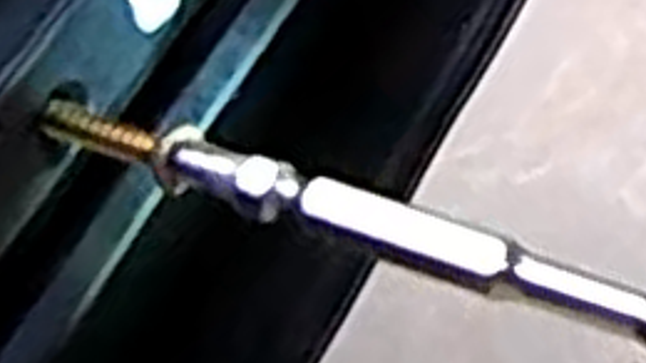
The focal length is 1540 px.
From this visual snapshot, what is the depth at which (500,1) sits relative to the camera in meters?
0.25

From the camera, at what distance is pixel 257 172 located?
0.536 ft

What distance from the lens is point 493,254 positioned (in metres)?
0.15

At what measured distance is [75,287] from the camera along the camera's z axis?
17.8cm

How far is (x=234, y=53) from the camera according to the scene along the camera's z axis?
0.20m
